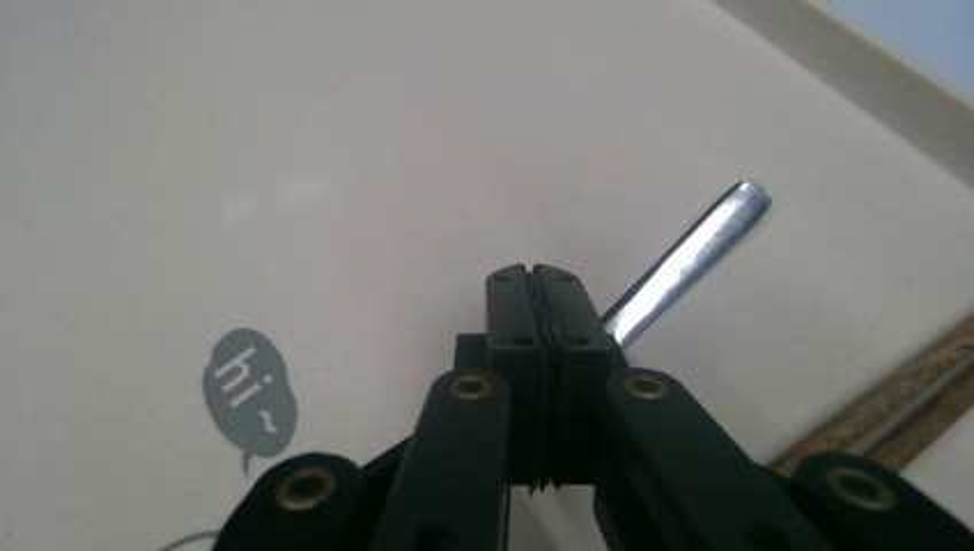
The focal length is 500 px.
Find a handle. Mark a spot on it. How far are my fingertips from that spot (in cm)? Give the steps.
Where the fingertips would meet: pixel (525, 313), depth ≈ 11.2 cm
Handle: pixel (688, 258), depth ≈ 12.0 cm
Forward = object depth - fingertip depth = 12.0 - 11.2 = 0.8 cm
Right of the fingertips ≈ 4.0 cm
Down from the fingertips ≈ -1.3 cm
Total distance = √(forward² + right² + down²) = √(0.8² + 4.0² + (-1.3)²) = 4.3 cm
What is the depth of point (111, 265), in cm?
13.1
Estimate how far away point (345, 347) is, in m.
0.116
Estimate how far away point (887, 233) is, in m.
0.120
